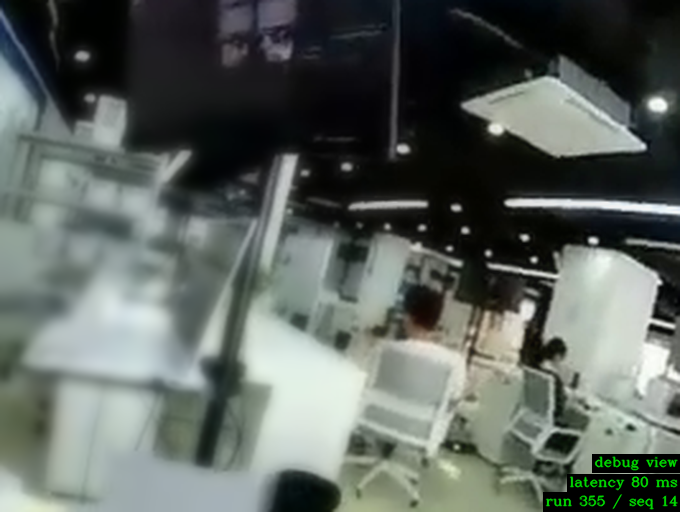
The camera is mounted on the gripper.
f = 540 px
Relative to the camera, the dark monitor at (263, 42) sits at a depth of 0.8m.
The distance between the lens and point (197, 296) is 0.9m.
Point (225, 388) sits 0.9m from the camera.
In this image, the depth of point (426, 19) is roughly 3.1m.
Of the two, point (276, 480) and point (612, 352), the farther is point (612, 352).
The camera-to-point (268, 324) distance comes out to 3.0m.
